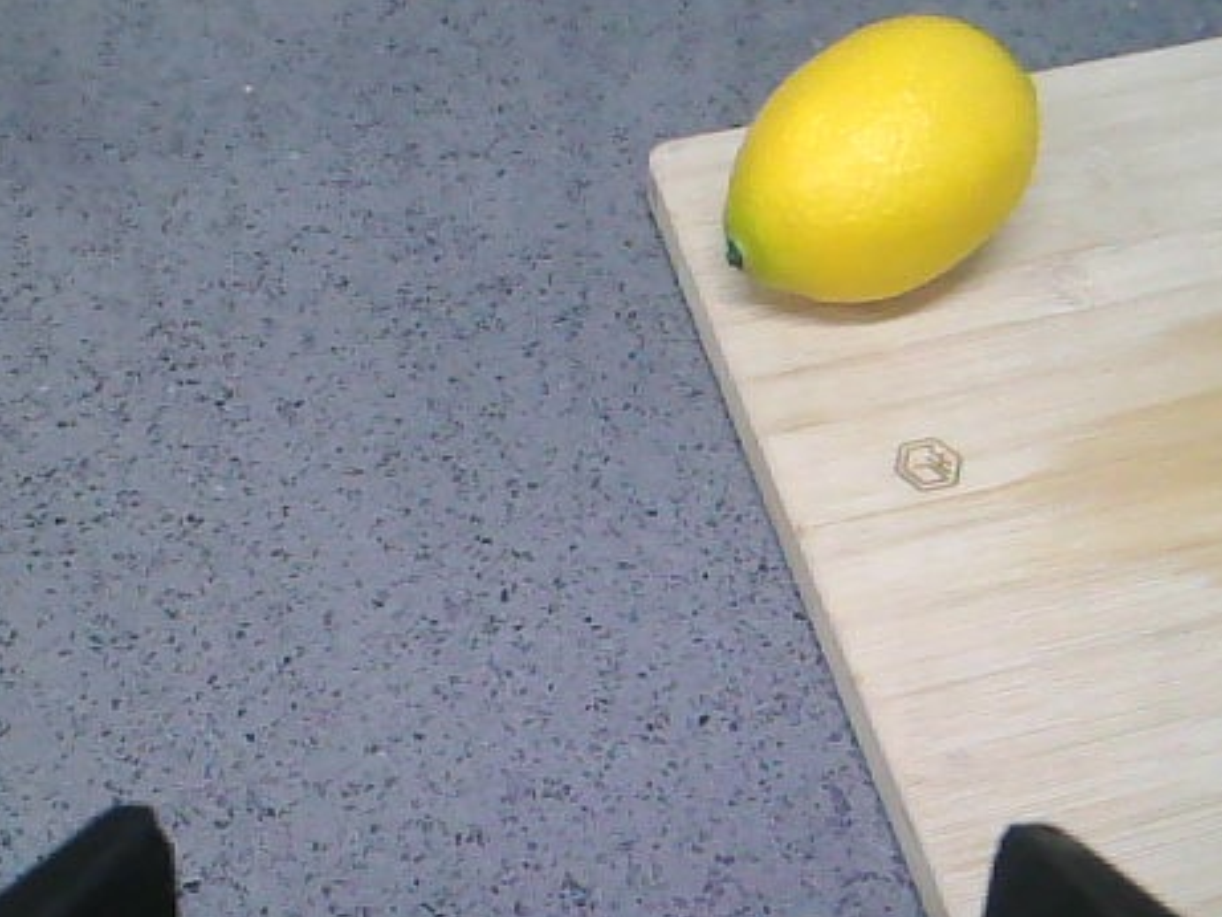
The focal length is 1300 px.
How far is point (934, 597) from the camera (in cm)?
31.0
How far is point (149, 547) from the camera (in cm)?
34.4
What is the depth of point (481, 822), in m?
0.301
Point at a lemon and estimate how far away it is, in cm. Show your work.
Position in the image: (889, 152)
Endpoints: (790, 76), (968, 254)
Span in the image = sqrt((968 - 790)**2 + (254 - 76)**2) = 252 px
Real span ~ 6.4 cm
Distance from the camera = focal length * real span / span in the image = 1300 * 6.4 / 252 = 33.0 cm
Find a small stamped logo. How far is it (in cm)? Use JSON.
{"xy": [931, 462], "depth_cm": 33.1}
